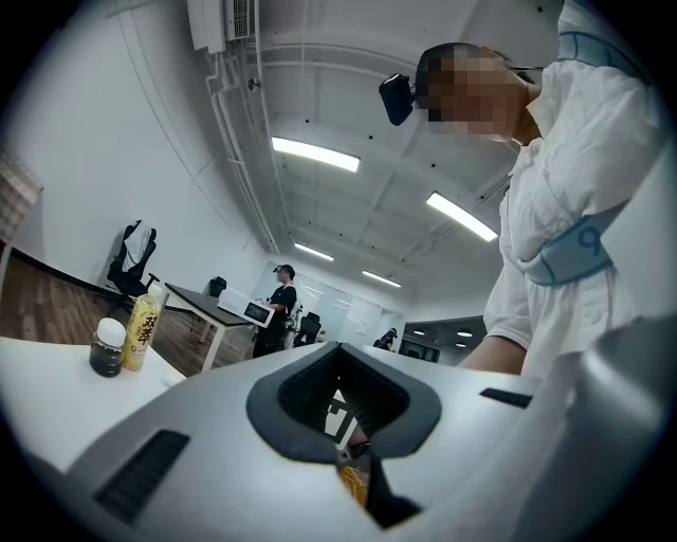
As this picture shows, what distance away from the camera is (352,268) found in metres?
5.457

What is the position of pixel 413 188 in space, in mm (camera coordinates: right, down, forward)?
(1316, -1393, 2494)

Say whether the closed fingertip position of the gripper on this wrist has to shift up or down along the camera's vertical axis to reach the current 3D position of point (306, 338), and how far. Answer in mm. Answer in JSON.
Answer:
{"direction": "down", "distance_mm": 1405}

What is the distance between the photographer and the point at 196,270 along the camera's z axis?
97.81 inches

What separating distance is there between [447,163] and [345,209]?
231.9cm

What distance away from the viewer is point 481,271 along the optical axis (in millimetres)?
2866

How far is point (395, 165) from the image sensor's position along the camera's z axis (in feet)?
7.158

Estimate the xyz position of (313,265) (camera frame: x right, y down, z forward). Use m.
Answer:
(-0.834, -0.092, 5.325)

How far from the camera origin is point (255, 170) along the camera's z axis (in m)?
2.733

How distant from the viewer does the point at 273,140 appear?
156.3 centimetres

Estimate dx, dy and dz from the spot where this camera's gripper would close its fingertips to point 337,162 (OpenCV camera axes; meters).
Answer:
(-0.012, -1.282, 1.550)

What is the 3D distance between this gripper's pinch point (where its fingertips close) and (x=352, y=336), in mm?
5080

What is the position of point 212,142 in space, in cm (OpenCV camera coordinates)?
(-189.0, -188.3, 163.2)

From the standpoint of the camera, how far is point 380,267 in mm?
5407

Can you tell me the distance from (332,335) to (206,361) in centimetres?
405.4

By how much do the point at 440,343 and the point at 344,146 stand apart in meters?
8.904

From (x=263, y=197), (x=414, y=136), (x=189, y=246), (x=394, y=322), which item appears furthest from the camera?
(x=394, y=322)

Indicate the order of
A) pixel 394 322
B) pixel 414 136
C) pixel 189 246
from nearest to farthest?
pixel 414 136 → pixel 189 246 → pixel 394 322

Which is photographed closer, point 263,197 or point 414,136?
point 414,136

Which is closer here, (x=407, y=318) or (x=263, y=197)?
(x=263, y=197)

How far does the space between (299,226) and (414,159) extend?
140.54 inches

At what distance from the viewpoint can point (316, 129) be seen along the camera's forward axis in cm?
200.0

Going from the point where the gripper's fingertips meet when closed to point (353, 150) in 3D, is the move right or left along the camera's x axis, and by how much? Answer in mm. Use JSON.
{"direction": "right", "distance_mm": 238}

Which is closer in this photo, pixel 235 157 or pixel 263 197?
pixel 235 157

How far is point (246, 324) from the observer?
1.504 meters

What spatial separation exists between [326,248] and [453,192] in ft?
13.017

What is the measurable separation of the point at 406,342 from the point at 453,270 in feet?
14.513
